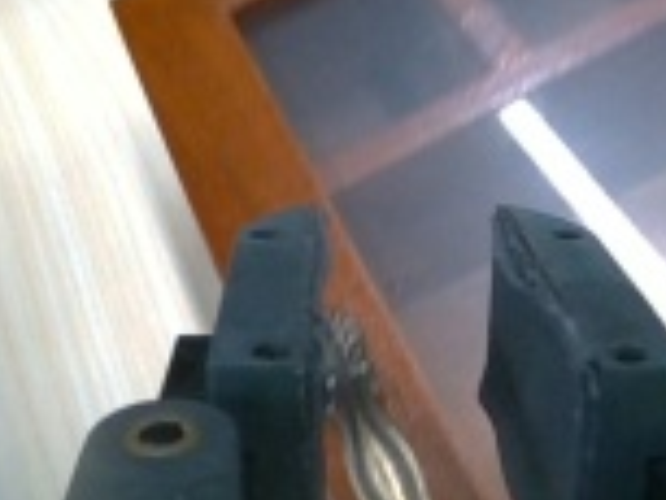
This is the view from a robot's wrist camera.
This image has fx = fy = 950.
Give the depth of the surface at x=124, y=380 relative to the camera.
22.8 cm

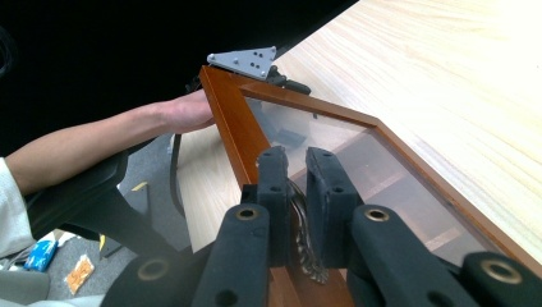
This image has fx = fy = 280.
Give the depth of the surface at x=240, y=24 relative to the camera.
65.6 cm

